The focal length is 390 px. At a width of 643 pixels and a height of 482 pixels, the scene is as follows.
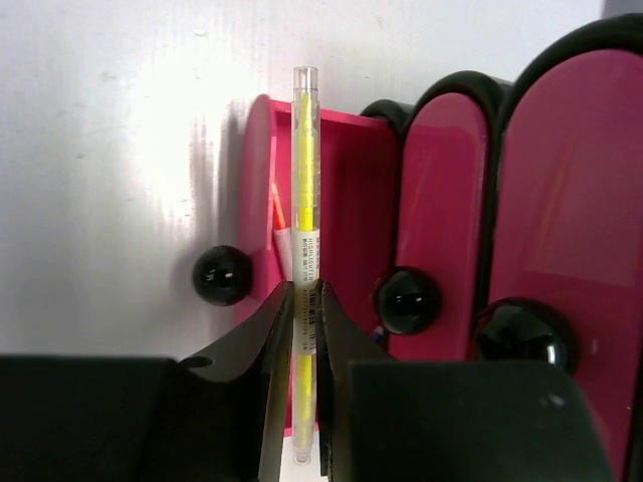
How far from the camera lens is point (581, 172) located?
11.4 centimetres

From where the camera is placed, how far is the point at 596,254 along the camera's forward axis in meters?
0.111

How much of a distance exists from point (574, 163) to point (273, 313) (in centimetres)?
9.9

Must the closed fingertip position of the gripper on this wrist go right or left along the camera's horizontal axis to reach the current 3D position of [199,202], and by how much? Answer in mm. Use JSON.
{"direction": "left", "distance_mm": 62}

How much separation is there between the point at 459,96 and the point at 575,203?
0.068m

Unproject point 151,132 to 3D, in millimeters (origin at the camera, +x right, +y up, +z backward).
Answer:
(-89, 60, -204)

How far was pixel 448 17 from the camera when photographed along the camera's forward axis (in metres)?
0.277

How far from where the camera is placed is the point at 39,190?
186 millimetres

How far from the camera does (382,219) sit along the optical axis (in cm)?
25.3

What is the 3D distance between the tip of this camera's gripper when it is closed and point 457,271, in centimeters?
6.2

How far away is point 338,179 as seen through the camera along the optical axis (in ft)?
0.794

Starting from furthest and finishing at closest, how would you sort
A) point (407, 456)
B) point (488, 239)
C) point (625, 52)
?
point (488, 239) → point (625, 52) → point (407, 456)

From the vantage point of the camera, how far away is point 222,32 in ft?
0.700

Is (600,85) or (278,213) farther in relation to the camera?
(278,213)

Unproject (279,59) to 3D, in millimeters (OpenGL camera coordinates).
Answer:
(-25, 110, -229)

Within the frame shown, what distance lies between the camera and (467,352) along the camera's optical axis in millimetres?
154

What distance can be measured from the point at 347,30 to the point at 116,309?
0.701ft

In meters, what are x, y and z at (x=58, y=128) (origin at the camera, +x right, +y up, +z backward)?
(-0.126, 0.057, -0.186)

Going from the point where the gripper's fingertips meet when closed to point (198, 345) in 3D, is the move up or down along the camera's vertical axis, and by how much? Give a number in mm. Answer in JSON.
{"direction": "down", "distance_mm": 41}

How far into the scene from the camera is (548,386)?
0.033 m

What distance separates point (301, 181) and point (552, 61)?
90 mm

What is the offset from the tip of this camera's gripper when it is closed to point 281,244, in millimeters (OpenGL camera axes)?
(-16, 18, -71)

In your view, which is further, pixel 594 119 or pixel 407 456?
pixel 594 119

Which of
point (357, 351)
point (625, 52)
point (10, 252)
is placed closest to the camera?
point (357, 351)

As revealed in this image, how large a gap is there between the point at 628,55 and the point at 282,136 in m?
0.160

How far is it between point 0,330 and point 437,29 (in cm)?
31.7

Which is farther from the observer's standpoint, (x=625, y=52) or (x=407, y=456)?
(x=625, y=52)
